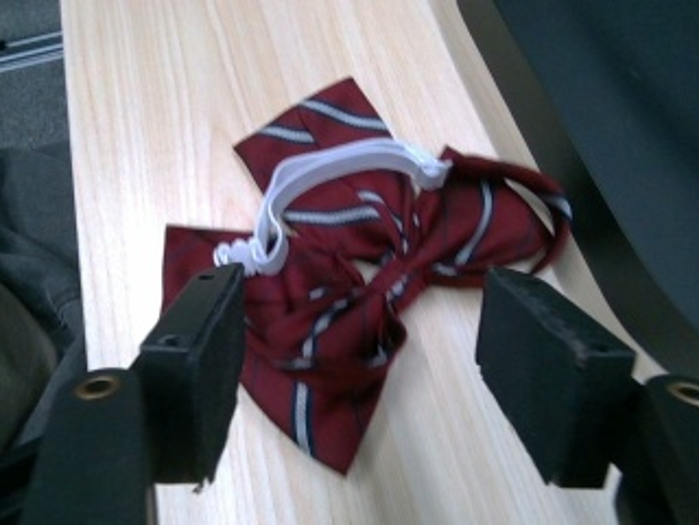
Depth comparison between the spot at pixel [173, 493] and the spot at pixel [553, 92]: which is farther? the spot at pixel [553, 92]
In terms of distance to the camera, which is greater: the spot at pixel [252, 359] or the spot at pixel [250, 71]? the spot at pixel [250, 71]
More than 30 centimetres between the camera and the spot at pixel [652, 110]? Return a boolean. false
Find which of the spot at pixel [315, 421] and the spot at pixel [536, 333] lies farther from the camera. the spot at pixel [315, 421]
